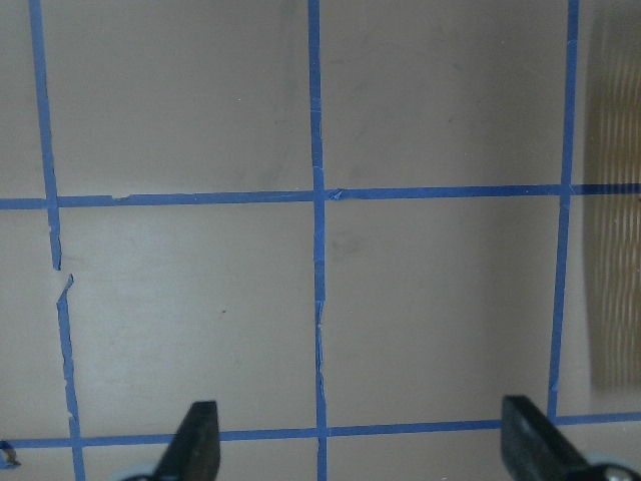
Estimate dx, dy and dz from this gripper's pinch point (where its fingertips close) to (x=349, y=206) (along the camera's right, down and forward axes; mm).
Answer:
(13, -89, 280)

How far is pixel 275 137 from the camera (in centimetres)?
42.7

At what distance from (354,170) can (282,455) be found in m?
0.296

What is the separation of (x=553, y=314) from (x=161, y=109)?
0.424 meters

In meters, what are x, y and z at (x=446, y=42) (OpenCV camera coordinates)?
(0.112, -0.179, 0.421)

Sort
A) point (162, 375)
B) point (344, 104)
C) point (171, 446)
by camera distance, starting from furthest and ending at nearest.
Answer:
1. point (162, 375)
2. point (344, 104)
3. point (171, 446)

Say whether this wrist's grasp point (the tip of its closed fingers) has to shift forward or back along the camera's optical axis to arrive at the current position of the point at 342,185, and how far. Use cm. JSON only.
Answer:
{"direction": "forward", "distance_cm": 27.7}

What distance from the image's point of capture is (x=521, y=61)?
427 mm

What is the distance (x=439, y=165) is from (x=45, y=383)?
17.07 inches

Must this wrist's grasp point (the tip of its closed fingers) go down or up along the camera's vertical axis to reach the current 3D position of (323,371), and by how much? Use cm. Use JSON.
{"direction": "down", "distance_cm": 7.2}

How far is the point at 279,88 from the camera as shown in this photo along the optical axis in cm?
42.1

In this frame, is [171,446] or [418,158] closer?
[171,446]

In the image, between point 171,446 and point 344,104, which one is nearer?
point 171,446

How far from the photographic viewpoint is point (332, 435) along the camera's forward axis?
47.5 cm

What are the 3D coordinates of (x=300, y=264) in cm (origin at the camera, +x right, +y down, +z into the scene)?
(-2.1, 2.2, 44.6)

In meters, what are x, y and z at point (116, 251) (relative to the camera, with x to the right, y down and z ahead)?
(-0.193, 0.010, 0.436)

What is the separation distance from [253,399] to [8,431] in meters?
0.245

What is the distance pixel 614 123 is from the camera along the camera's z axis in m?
0.440

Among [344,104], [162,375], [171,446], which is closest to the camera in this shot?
[171,446]

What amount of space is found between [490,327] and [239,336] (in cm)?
24.8

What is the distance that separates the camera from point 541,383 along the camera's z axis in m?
0.477

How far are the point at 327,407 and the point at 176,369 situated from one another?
154 mm

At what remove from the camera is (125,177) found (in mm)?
426

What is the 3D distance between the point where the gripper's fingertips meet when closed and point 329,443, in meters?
0.350

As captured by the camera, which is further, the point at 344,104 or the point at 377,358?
the point at 377,358

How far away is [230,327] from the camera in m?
0.452

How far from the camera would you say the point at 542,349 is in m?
0.471
